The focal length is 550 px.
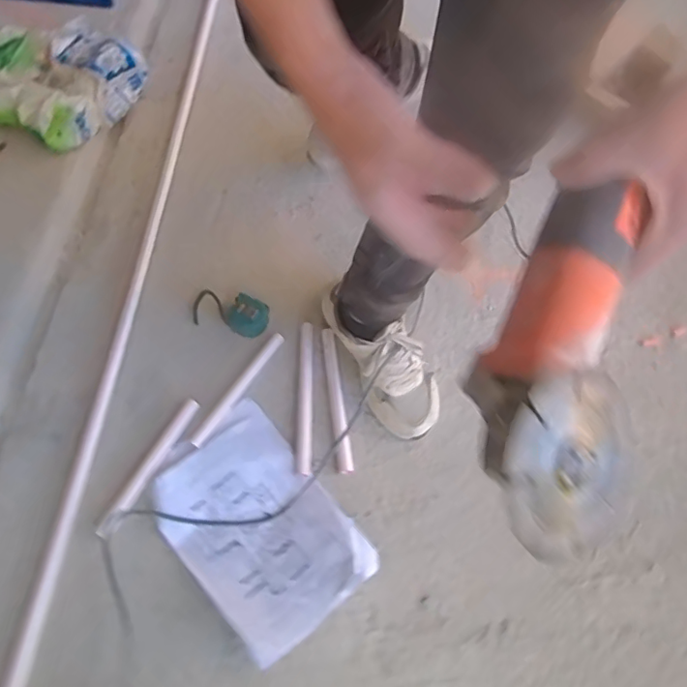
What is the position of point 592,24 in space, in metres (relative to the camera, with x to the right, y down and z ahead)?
(0.201, -0.257, 0.442)

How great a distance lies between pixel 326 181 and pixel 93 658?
0.857m

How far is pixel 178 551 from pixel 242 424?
0.199m

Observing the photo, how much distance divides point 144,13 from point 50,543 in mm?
1194

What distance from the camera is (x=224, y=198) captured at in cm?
108.1

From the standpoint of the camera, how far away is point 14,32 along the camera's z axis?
1040 mm

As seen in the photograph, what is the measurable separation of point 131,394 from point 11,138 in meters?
0.585

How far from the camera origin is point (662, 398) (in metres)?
0.928

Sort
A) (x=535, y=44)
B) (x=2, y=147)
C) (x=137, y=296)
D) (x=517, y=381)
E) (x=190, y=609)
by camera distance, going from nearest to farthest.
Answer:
(x=517, y=381) < (x=535, y=44) < (x=190, y=609) < (x=137, y=296) < (x=2, y=147)

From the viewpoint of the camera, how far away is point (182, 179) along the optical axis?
1.078 metres

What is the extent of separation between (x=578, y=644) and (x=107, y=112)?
1.198m

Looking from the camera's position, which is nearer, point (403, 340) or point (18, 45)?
point (403, 340)

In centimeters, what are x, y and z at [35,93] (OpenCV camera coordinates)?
(-58.2, -47.2, 104.0)

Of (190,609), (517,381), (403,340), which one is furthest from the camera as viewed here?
(403,340)

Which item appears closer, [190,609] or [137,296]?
[190,609]

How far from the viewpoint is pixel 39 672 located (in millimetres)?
677

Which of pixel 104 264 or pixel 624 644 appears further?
pixel 104 264

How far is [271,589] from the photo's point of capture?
2.420 ft

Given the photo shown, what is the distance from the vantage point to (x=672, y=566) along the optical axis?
31.13 inches

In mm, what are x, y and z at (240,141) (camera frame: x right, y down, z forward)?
(-207, -406, 1107)

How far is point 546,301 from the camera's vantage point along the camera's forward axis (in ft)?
1.124

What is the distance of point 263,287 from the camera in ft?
3.289

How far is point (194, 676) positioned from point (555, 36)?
31.77 inches
